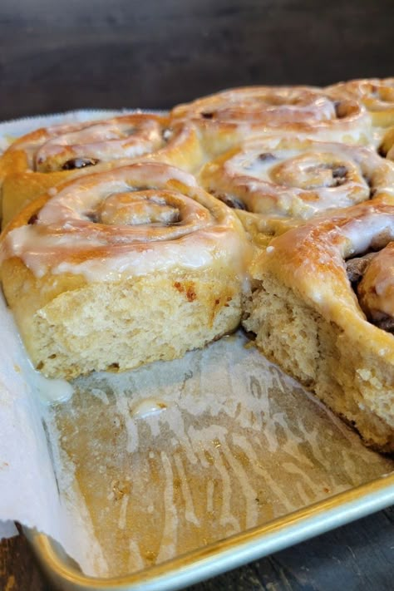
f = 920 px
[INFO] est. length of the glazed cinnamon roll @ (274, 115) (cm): 10.0
